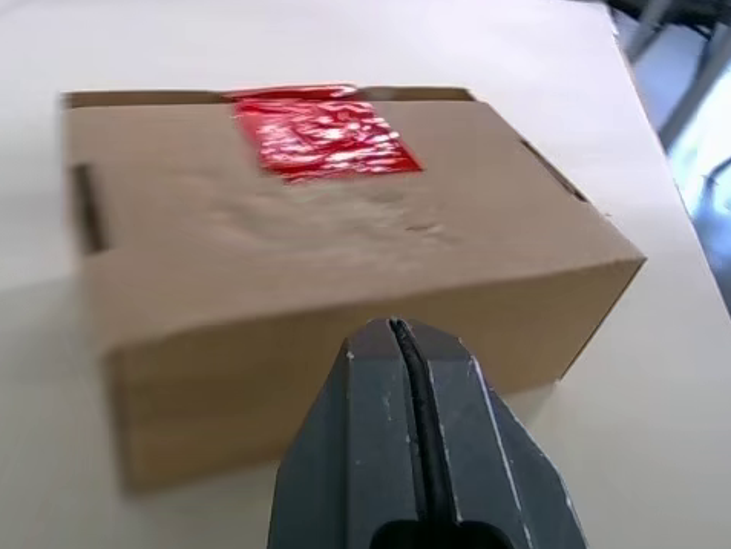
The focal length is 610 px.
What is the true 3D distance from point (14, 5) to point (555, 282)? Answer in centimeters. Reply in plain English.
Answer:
The direct distance between point (14, 5) and point (555, 282) works out to 37.9 centimetres.
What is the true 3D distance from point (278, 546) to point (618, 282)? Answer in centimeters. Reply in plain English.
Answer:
The direct distance between point (278, 546) and point (618, 282) works out to 14.1 centimetres.
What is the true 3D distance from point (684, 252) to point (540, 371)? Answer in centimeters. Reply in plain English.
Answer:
The direct distance between point (684, 252) and point (540, 371) works out to 14.2 centimetres.
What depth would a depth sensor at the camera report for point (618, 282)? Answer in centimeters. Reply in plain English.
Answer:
In camera coordinates, point (618, 282) has a depth of 17.2 centimetres.
